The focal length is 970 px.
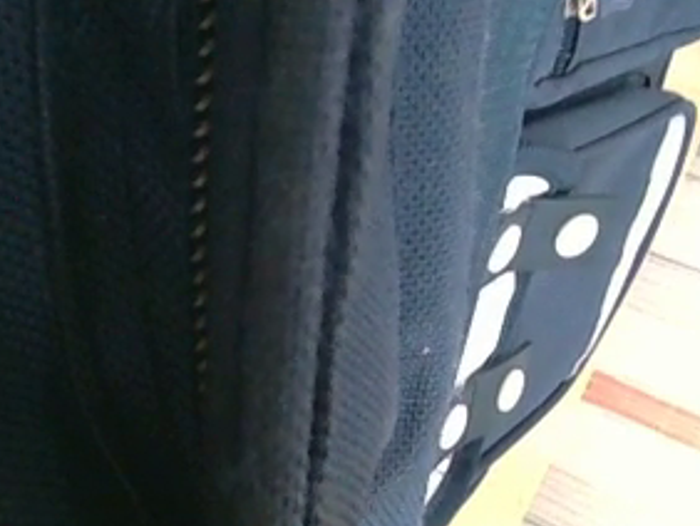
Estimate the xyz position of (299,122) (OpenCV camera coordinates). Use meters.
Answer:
(-0.003, -0.009, 0.061)

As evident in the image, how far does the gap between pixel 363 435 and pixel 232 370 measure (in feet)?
0.037

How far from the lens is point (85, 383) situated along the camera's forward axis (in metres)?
0.079

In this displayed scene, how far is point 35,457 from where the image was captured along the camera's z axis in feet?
0.258

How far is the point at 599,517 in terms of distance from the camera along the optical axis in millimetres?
773

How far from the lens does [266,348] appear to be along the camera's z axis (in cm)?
6.5

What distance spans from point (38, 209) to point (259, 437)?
0.079ft

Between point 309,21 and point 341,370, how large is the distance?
2.4cm

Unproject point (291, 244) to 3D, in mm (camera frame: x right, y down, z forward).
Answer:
(-4, -1, 63)

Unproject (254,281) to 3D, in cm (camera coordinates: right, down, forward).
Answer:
(-0.6, 0.1, 6.3)

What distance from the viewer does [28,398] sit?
0.077 m

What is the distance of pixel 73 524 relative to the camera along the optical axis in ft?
0.273

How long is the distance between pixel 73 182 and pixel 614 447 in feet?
2.499

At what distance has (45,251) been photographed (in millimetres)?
73

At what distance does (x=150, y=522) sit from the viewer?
0.285 feet

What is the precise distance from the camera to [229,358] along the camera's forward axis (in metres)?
0.066
